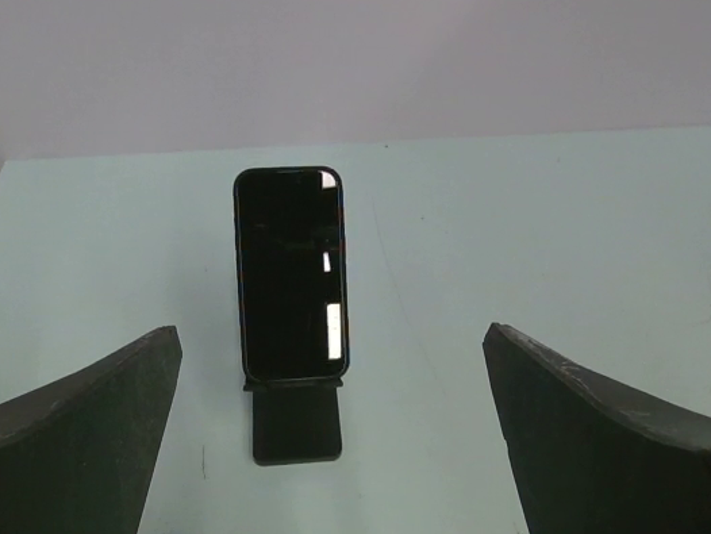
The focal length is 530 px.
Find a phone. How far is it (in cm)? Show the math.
Position in the image: (289, 244)
Opposite edges: (287, 167), (295, 381)
Size in the image = sqrt((295 - 287)**2 + (381 - 167)**2) = 214 px
Physical size ~ 14.7 cm
Depth = focal length * physical size / size in the image = 530 * 14.7 / 214 = 36.4 cm
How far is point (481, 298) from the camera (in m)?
0.515
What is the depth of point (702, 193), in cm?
62.3
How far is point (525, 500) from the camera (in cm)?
12.1
